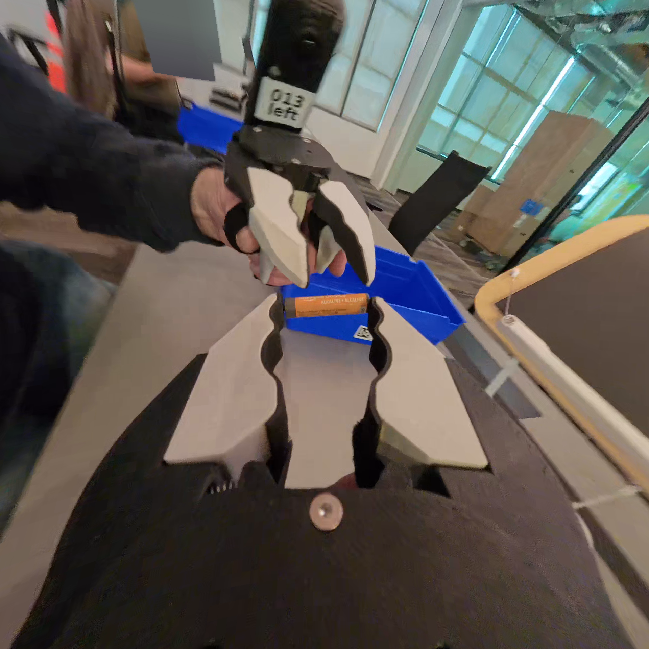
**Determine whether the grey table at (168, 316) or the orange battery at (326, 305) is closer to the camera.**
The orange battery

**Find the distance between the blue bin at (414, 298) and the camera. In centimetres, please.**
58.8 centimeters

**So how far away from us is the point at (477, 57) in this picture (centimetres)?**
407.2 centimeters

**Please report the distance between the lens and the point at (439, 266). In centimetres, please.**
306.9 centimeters

